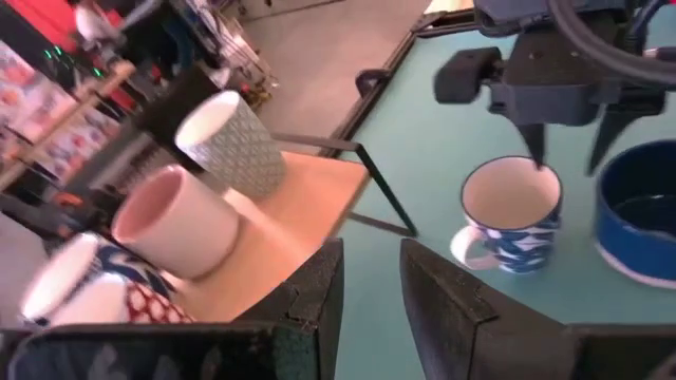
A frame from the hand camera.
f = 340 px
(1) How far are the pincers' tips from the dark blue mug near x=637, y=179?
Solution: ~13.5 inches
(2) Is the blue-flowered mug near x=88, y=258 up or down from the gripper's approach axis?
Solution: Down
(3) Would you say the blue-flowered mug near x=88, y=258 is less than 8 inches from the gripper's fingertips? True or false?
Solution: False
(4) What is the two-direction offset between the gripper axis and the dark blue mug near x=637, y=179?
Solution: 10.6 inches right, 1.6 inches down
